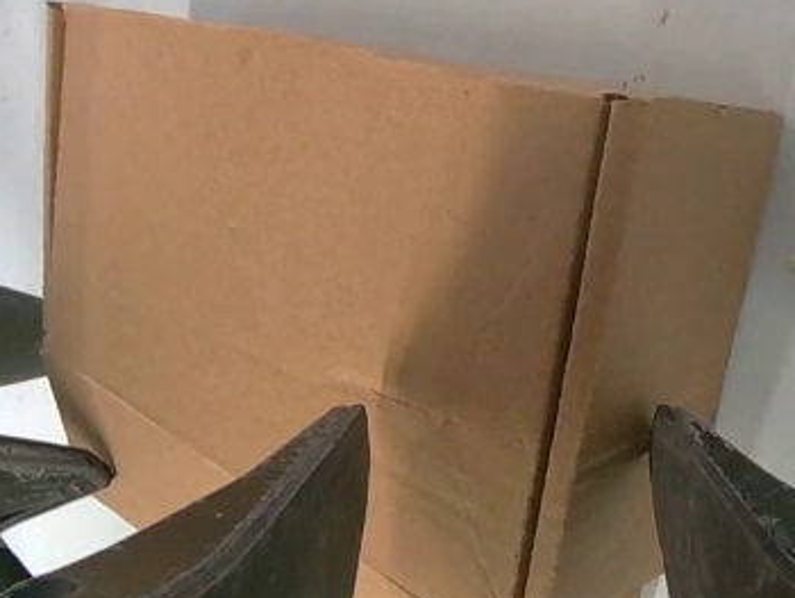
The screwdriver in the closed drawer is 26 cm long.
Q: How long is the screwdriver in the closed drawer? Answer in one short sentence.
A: The screwdriver is 26 cm long.
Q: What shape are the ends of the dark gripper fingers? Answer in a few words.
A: Tapered, narrowing toward the tips
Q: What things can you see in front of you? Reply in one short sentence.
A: I can see a brown cardboard box on a pale surface, with dark gripper fingers at the bottom of the view.
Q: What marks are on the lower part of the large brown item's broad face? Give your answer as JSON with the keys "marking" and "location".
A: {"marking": "creases", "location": "lower part of the broad face"}
Q: How far to the left or right of where the gripper is pointing is the box at [323, 251] in m?
A: Left by 0.035 meters.
